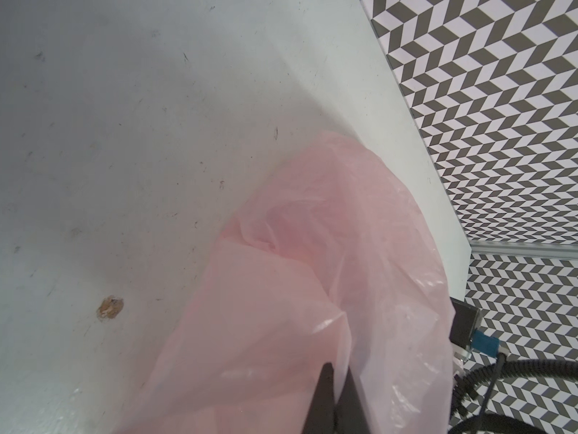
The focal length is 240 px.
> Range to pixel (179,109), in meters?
0.176 m.
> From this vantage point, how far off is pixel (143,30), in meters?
0.165 m.
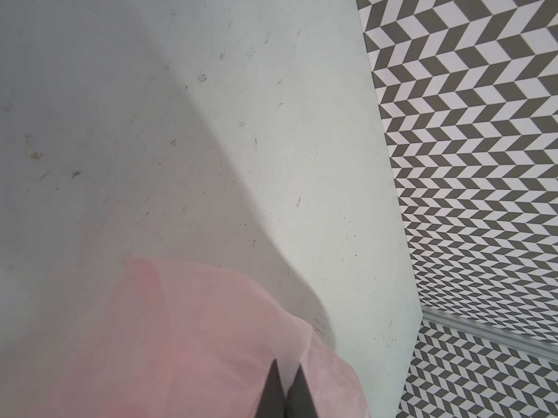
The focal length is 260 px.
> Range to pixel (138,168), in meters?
0.147 m.
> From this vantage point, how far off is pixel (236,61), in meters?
0.192 m.
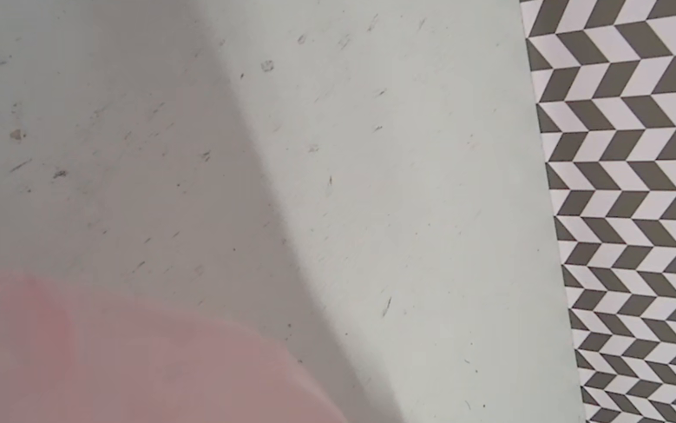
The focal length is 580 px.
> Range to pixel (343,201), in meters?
0.274 m.
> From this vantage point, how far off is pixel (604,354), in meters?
0.559 m.
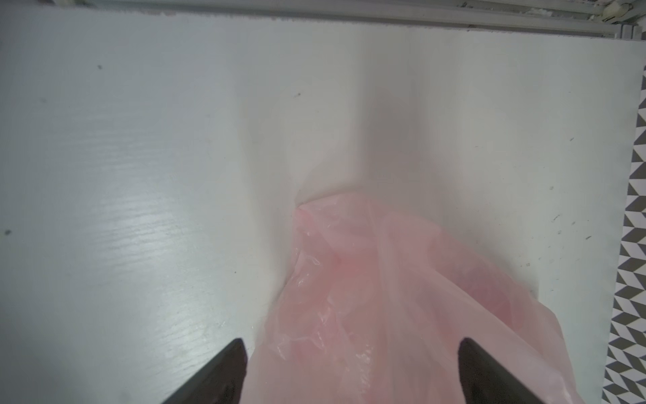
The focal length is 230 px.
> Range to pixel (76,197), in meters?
0.132 m.
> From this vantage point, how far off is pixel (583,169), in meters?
0.307 m.
